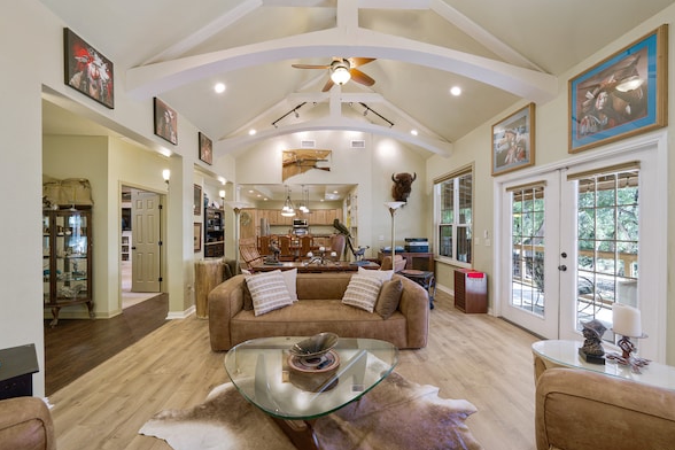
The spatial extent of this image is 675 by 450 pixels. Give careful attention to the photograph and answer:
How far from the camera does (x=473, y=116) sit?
447cm

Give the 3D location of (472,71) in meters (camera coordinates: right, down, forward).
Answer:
(1.44, -1.65, 2.97)

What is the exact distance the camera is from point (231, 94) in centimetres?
415

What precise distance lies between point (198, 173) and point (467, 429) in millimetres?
5542

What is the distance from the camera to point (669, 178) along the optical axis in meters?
2.12

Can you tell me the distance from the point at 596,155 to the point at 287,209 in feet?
22.4

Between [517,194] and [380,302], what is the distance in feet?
8.59

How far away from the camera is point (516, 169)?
3.73 metres

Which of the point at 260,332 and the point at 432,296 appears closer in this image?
the point at 260,332

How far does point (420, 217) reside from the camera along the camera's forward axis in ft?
21.9

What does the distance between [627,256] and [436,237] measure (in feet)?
12.7

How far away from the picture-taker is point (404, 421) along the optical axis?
1.79 metres

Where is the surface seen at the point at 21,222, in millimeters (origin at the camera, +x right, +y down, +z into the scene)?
(-2139, -20, 1749)

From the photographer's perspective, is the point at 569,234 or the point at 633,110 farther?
the point at 569,234

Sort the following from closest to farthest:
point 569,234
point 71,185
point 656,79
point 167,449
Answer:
point 167,449 → point 656,79 → point 569,234 → point 71,185

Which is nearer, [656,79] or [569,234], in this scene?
[656,79]

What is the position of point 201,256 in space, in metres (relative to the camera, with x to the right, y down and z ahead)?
(-2.76, 0.63, 5.36)

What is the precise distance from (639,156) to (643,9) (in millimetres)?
1124

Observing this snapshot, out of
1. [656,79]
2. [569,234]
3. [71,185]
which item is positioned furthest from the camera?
[71,185]

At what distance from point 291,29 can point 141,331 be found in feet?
14.9

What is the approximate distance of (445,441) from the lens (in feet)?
5.40

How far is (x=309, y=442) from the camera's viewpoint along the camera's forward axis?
4.85 feet

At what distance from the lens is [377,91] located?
17.9ft
